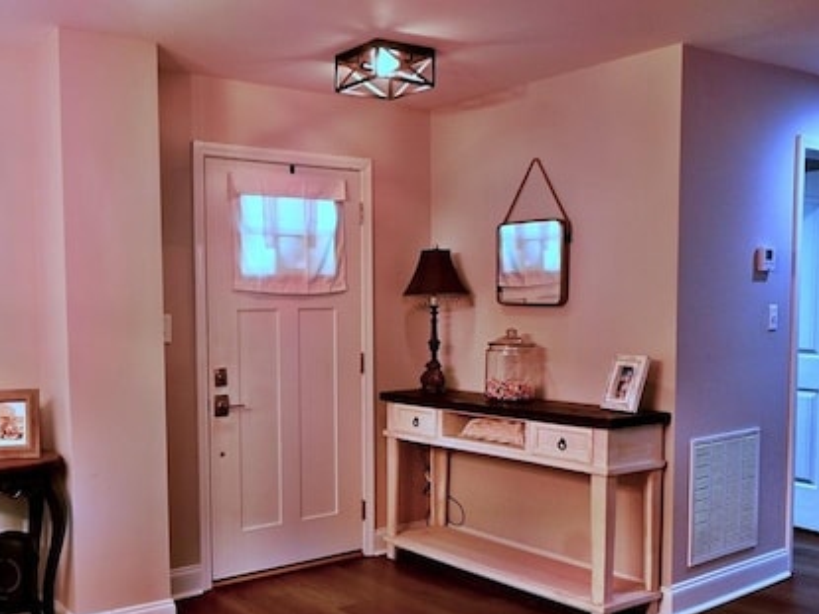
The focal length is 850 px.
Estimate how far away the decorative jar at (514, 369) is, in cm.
402.7
